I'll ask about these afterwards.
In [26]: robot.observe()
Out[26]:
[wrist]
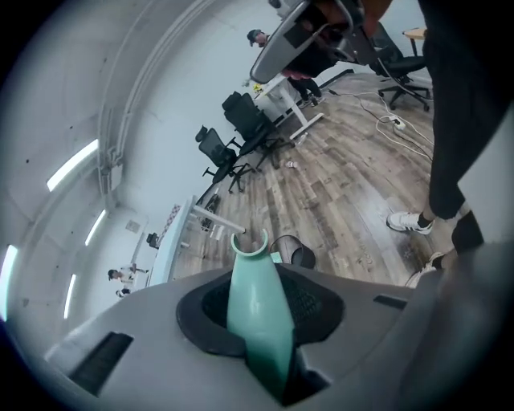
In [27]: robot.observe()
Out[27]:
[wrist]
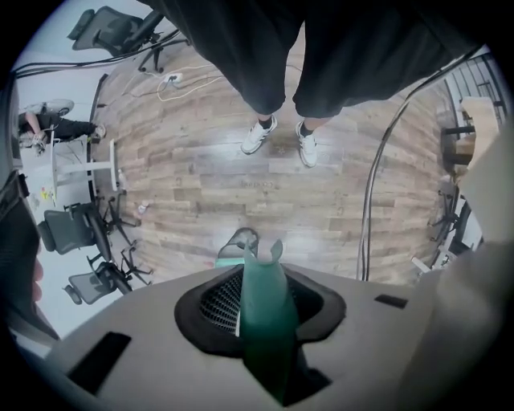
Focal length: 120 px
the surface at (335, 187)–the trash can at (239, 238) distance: 72 cm
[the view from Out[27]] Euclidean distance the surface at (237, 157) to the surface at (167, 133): 64 cm
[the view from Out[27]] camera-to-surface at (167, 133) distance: 74 cm
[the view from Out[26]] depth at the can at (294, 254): 88 cm
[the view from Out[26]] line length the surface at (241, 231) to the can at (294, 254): 72 cm
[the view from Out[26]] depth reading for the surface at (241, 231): 141 cm
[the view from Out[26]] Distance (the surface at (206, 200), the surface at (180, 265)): 193 cm
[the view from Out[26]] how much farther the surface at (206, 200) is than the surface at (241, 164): 77 cm
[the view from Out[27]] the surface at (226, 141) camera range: 73 cm
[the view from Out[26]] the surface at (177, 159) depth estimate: 279 cm
